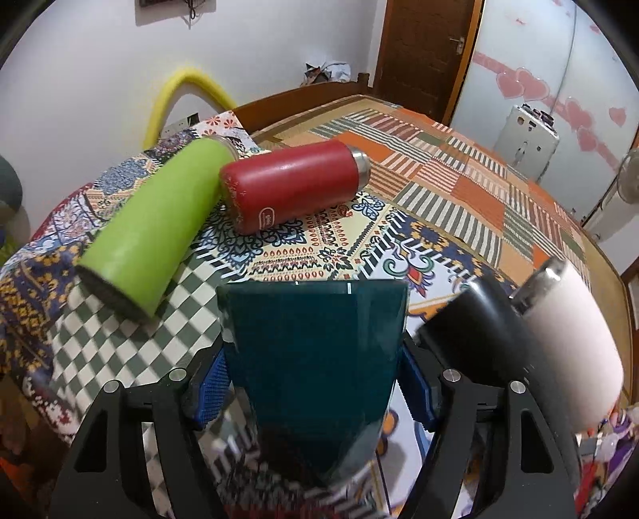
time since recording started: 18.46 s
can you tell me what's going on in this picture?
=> a gripper is around a dark teal cup above a colourful patterned cloth, with several bottle-like containers lying nearby in a bedroom.
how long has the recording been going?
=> 18.46 seconds
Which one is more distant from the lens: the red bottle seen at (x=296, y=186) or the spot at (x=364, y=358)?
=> red bottle seen at (x=296, y=186)
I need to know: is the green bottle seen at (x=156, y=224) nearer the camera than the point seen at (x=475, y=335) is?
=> no
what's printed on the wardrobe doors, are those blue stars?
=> no, they're pink hearts
